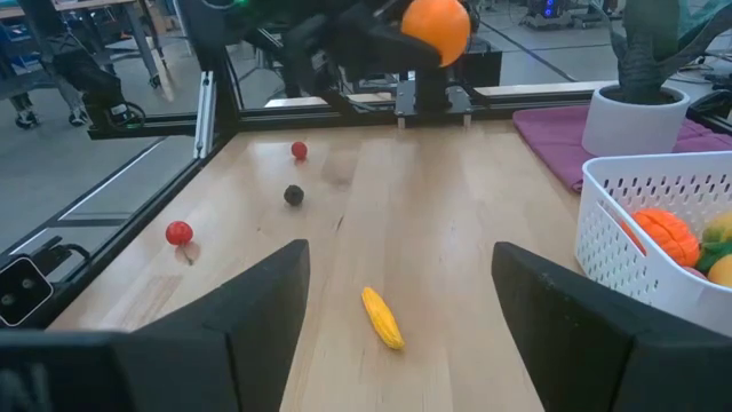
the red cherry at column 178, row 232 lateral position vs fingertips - 0.207 m left.
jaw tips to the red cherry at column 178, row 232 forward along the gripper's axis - 0.256 m.
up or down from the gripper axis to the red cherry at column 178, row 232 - Down.
